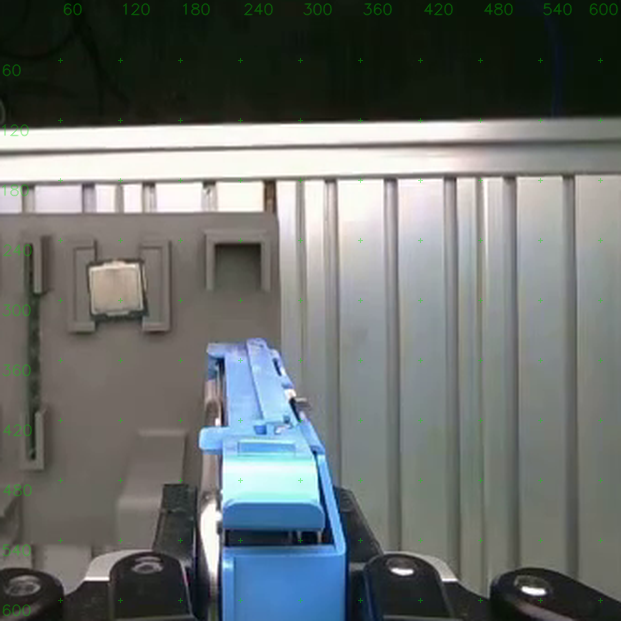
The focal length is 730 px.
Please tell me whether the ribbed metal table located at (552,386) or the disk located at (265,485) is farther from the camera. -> ribbed metal table
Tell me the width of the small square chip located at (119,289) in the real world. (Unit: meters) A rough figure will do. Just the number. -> 0.03
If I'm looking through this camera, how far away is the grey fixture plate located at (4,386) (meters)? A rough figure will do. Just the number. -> 0.46
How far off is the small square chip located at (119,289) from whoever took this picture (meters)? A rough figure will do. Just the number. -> 0.45
